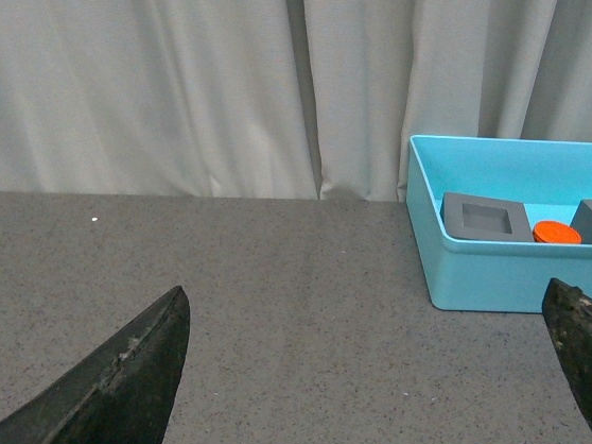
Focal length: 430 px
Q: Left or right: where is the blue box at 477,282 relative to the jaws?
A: right
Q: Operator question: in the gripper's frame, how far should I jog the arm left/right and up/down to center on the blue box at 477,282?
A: right 5.9 inches, then down 7.9 inches
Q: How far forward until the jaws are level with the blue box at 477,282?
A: approximately 10.2 inches
